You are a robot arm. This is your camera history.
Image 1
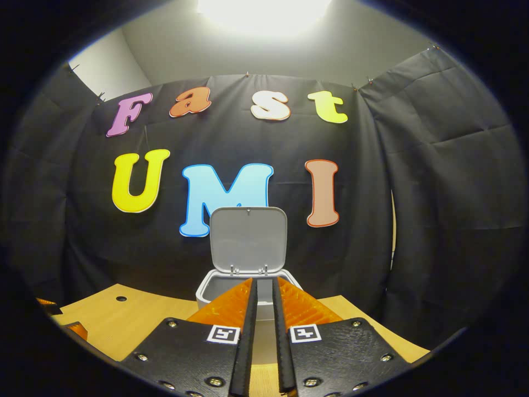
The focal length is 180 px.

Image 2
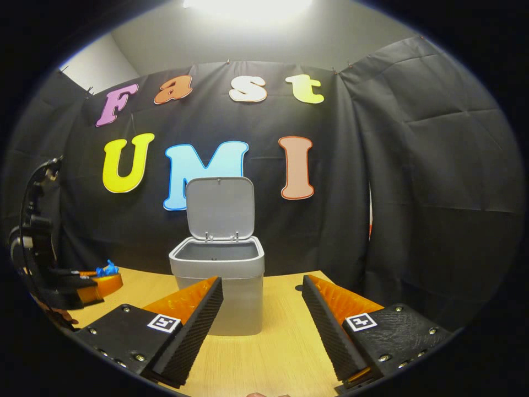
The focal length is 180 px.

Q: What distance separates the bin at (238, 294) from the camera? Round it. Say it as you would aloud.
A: Twenty-eight centimetres
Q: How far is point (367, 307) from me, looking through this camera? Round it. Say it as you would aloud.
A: Eight centimetres
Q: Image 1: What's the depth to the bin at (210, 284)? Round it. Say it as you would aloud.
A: Thirty-three centimetres
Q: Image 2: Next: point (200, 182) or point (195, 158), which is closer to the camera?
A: Point (200, 182)
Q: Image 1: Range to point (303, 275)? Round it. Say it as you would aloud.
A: Sixty-five centimetres
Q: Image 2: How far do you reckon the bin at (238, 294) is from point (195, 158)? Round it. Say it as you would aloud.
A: Fifty-eight centimetres
